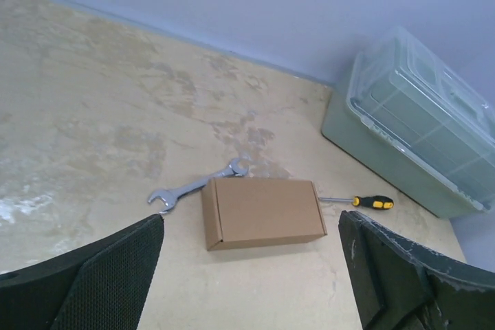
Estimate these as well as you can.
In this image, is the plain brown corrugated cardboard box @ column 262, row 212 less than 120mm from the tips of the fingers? no
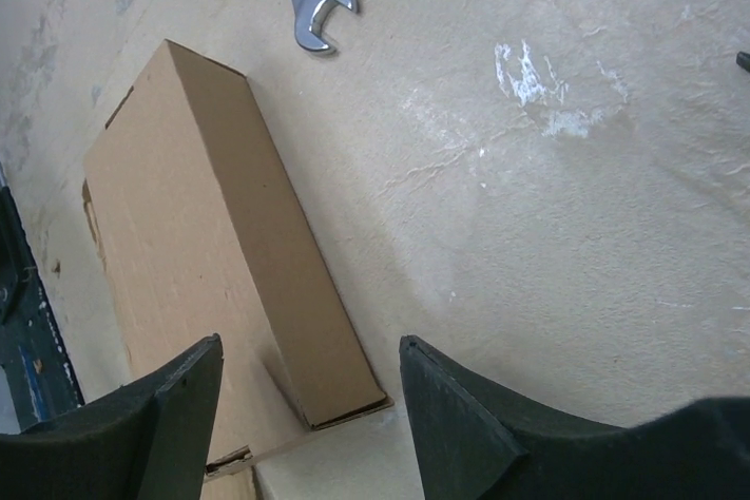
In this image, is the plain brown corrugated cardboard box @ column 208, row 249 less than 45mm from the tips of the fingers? no
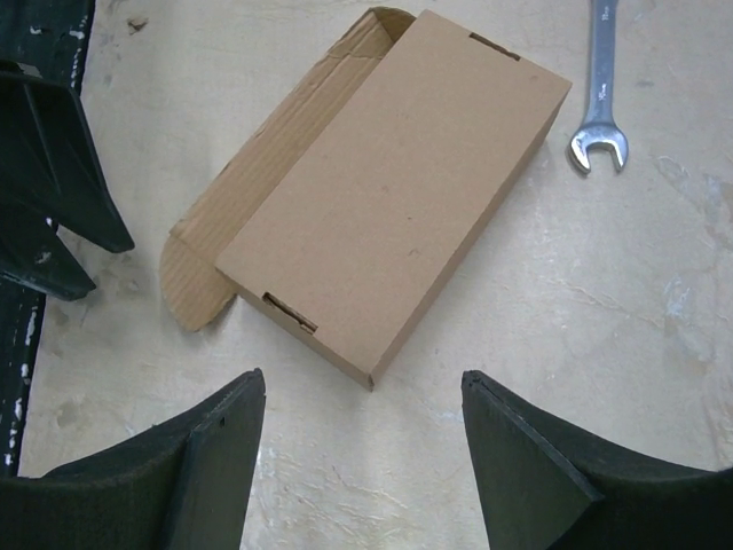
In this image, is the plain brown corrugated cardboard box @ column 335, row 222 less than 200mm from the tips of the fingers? yes
